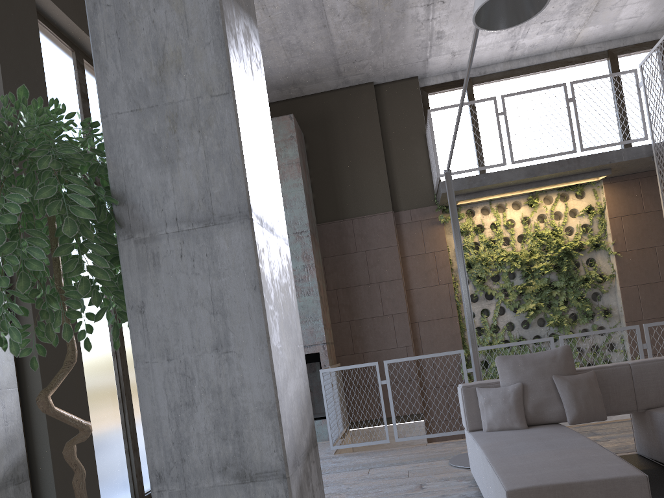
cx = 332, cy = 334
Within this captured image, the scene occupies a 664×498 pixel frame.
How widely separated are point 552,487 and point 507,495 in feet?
0.70

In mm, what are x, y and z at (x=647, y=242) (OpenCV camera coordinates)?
(4476, -1312, 8069)

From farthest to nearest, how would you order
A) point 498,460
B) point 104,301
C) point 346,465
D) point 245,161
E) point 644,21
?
1. point 644,21
2. point 346,465
3. point 498,460
4. point 104,301
5. point 245,161

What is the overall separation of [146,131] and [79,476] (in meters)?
1.14

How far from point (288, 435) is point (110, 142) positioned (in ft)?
3.25

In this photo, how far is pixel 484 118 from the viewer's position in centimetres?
859

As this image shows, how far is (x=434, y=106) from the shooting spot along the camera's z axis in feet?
28.5

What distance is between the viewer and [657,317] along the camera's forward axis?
8.04 meters

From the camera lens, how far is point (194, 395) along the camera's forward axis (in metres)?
1.61

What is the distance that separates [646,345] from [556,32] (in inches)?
183

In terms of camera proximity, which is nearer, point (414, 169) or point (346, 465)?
point (346, 465)

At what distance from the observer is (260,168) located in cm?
179

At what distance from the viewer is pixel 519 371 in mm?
4162

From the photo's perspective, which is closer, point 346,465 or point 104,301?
point 104,301

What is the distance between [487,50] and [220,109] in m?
7.76

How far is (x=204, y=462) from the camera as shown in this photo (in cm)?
160

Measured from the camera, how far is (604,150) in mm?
8352

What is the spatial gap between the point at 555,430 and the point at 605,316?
5331 millimetres

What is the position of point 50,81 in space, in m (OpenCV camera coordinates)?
(-2.32, -2.09, 4.69)

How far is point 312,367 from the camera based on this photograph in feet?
26.1

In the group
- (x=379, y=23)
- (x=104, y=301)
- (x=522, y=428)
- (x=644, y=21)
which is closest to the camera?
(x=104, y=301)

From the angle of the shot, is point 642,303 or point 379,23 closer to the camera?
point 379,23

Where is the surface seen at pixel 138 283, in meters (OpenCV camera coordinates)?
(-0.56, -0.15, 1.63)
